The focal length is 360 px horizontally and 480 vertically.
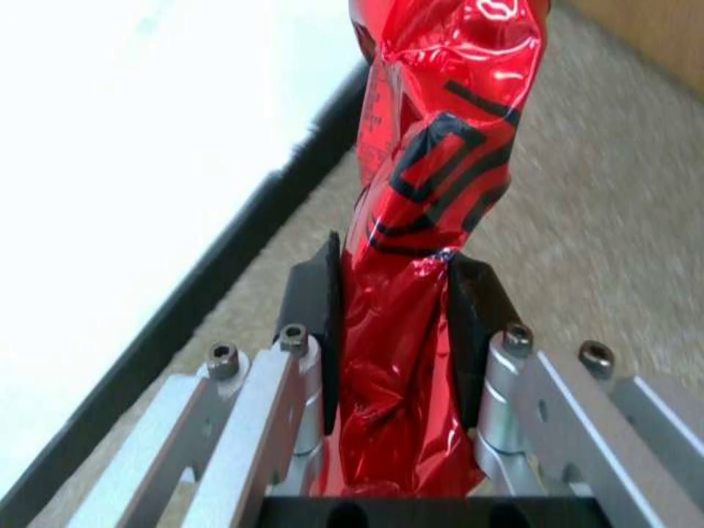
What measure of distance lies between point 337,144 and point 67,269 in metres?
0.257

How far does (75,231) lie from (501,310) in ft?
1.071

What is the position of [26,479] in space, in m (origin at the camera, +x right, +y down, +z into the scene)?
(-0.397, 0.196, 0.441)

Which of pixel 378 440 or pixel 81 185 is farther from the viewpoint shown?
pixel 81 185

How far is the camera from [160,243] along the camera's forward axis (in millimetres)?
335

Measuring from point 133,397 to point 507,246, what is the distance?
0.437m

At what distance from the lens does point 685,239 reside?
24.9cm

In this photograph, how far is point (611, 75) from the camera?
0.939ft

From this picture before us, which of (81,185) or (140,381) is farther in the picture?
(140,381)

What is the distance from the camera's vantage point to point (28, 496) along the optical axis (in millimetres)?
454

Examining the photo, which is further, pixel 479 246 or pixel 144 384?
pixel 144 384

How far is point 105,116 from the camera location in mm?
248

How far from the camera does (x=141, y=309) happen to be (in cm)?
37.3

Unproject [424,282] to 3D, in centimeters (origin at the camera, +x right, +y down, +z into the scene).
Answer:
(2.1, 0.4, 10.5)

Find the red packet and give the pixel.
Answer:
(432, 182)

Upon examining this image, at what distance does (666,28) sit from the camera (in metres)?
0.256

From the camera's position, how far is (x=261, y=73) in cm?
28.6

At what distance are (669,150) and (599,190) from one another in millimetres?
48
